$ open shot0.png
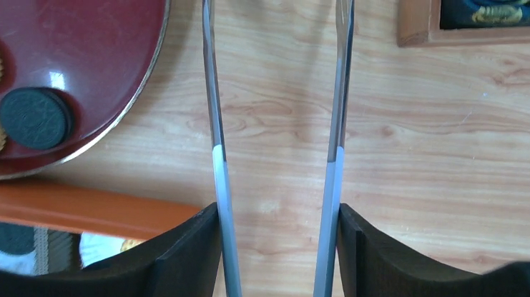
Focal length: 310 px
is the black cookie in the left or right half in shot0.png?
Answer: left
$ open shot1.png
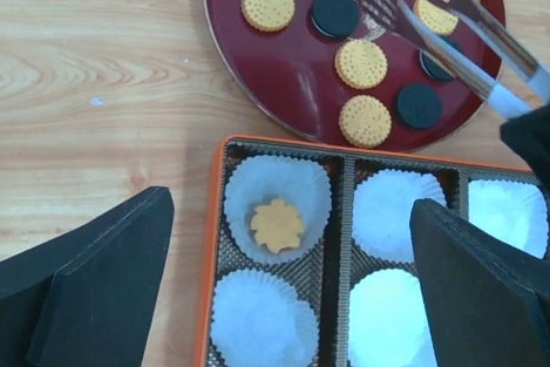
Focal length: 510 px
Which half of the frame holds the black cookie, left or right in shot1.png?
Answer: right
